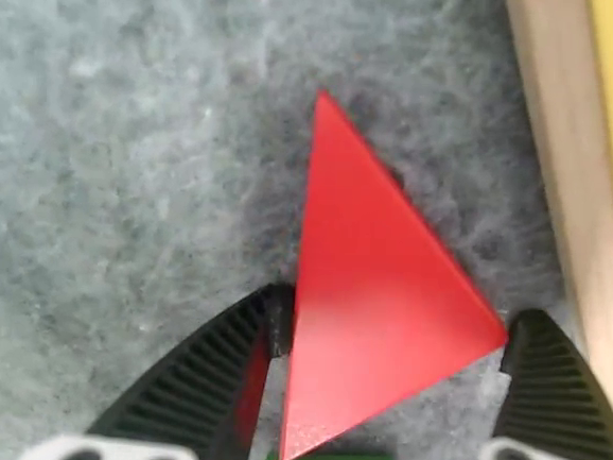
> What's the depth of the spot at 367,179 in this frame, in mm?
~104 mm
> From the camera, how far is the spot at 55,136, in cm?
~11.0 cm
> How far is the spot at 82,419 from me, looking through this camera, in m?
~0.147 m
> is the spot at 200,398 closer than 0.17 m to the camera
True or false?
true
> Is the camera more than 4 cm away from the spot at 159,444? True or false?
true
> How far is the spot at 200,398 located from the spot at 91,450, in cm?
~2.0 cm
